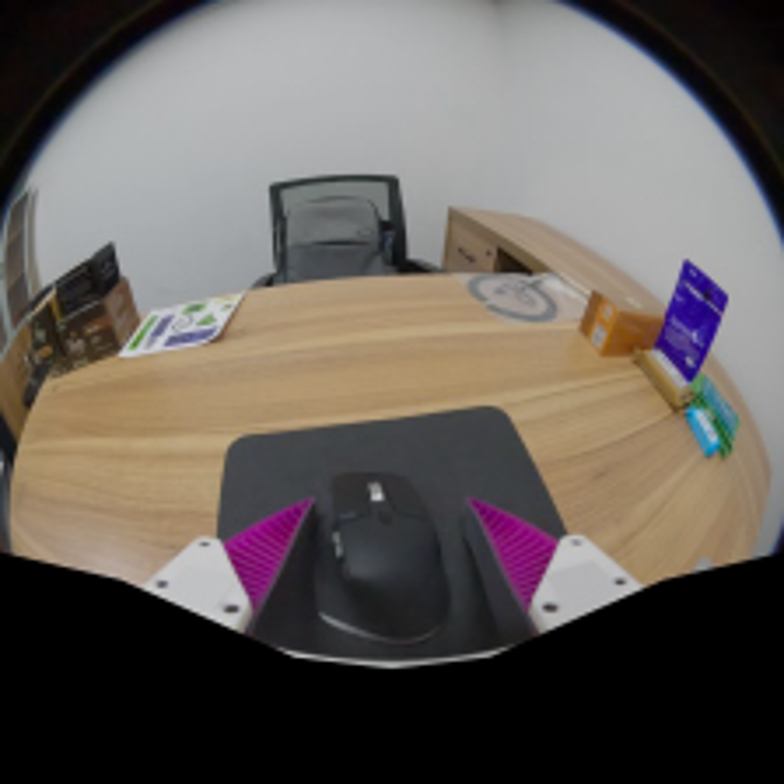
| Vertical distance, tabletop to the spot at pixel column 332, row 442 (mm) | 0 |
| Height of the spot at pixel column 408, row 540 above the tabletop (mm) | 46 |
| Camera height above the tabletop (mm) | 206 |
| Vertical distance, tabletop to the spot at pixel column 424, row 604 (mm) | 32 |
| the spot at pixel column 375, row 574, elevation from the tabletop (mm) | 48 |
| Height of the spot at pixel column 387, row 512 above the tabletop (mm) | 43 |
